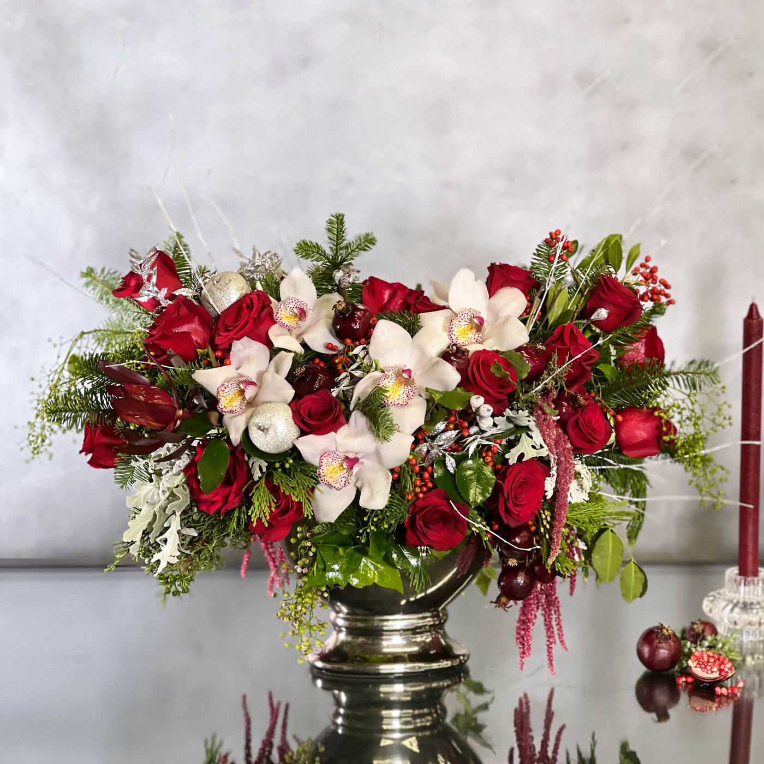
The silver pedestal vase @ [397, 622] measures 0.2 metres across.
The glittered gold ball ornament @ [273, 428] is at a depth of 1.3 metres.
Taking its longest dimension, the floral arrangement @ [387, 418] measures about 0.7 metres.
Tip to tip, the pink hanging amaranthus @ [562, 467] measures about 0.2 metres.
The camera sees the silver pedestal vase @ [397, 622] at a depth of 1.4 metres.
